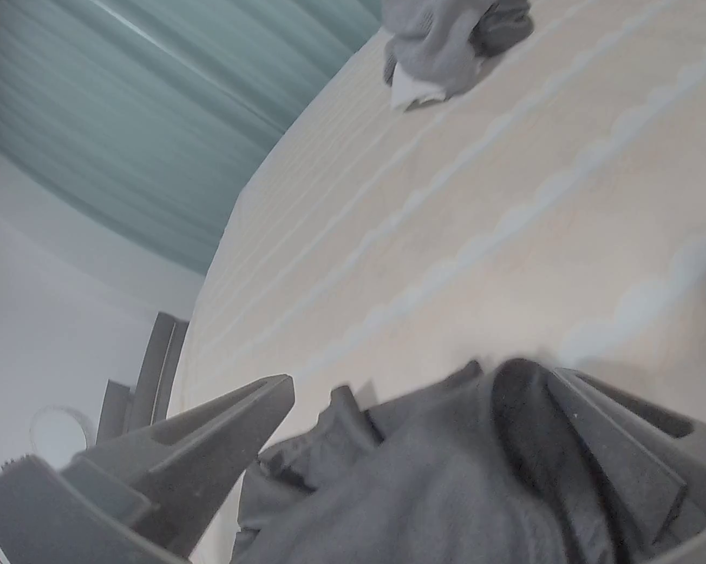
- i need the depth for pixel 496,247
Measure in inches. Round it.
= 6
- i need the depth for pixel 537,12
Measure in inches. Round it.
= 7
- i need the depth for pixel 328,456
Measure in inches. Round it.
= 7
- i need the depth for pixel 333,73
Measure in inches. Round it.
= 47
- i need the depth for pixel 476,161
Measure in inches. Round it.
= 7
